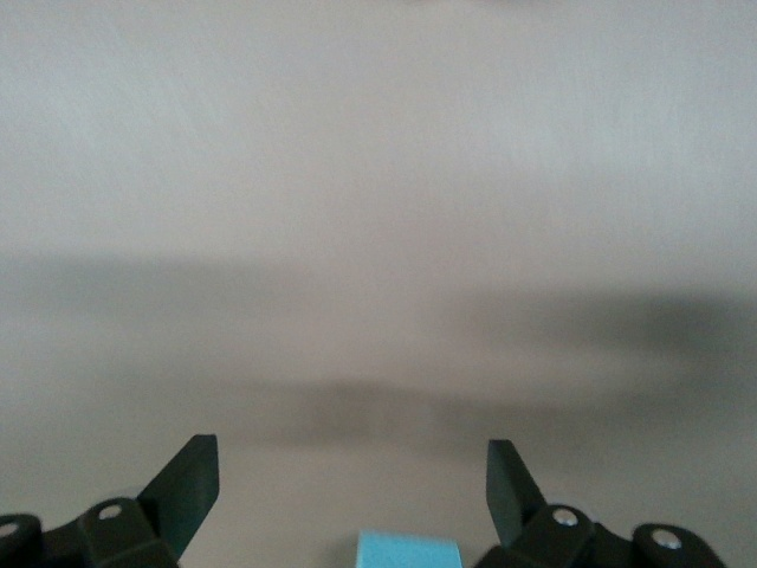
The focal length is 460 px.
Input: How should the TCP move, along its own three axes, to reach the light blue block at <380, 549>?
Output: Right: 9mm, down: 100mm and forward: 95mm
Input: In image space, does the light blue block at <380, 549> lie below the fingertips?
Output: Yes
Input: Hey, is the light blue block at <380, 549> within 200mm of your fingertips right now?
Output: Yes
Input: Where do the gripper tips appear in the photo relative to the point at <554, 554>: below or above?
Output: Above
